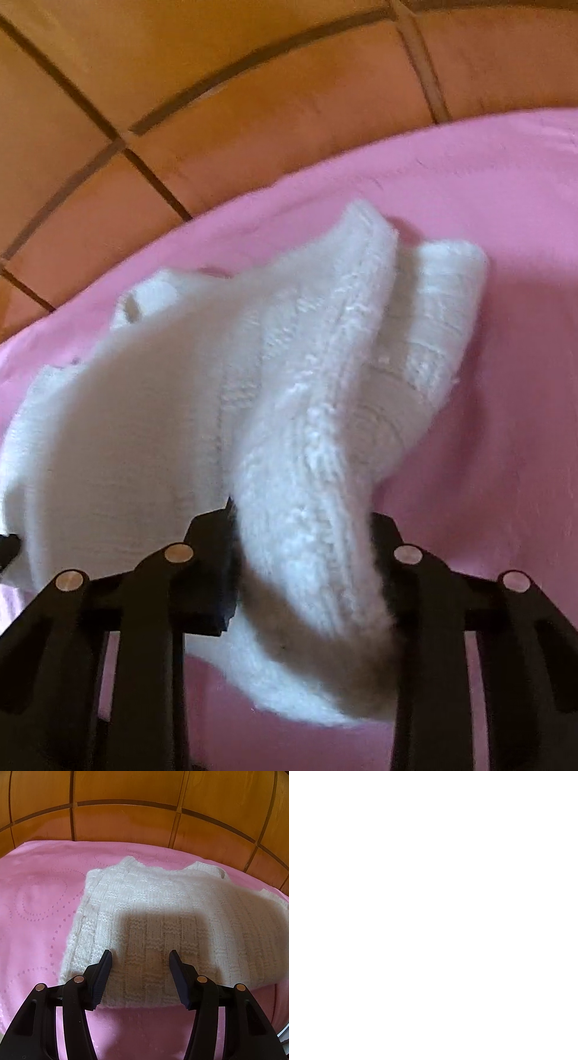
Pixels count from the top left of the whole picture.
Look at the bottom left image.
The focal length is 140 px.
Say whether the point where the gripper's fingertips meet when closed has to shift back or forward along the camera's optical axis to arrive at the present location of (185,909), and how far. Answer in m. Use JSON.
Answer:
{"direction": "forward", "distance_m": 0.037}

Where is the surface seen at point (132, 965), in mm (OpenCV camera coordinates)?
(-11, 46, 121)

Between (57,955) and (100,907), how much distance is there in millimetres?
80

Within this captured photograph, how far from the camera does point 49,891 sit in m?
0.208

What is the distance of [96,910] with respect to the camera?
15.6 centimetres

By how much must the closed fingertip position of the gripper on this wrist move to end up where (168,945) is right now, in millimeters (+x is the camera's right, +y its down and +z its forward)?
(27, -9, 6)

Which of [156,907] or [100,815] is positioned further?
[100,815]

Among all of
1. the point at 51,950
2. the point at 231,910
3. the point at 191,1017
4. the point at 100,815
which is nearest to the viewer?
the point at 191,1017

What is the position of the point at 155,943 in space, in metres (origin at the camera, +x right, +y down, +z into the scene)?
(0.011, 0.028, 0.137)

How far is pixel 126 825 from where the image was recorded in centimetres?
41.9

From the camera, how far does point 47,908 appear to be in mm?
181

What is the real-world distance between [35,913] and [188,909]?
9.14 inches

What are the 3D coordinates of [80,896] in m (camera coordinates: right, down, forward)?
(-0.103, -0.032, 0.205)

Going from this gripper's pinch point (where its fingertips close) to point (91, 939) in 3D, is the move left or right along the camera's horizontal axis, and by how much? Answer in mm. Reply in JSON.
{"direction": "left", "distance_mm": 51}

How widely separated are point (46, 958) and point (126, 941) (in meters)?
0.104

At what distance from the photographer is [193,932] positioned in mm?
148

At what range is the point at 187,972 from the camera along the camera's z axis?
8.5 centimetres

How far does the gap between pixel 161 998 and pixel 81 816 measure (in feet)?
1.925

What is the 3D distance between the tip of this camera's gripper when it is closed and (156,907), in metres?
0.064

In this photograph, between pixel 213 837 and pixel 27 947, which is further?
pixel 213 837

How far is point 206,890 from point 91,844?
396 mm

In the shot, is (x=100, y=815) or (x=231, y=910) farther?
(x=100, y=815)

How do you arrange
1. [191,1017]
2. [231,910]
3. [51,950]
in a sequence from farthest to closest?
[231,910] > [51,950] > [191,1017]

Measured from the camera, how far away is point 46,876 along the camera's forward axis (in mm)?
240

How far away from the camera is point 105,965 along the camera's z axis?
0.097 m

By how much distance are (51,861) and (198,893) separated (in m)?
0.378

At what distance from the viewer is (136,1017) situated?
0.107 meters
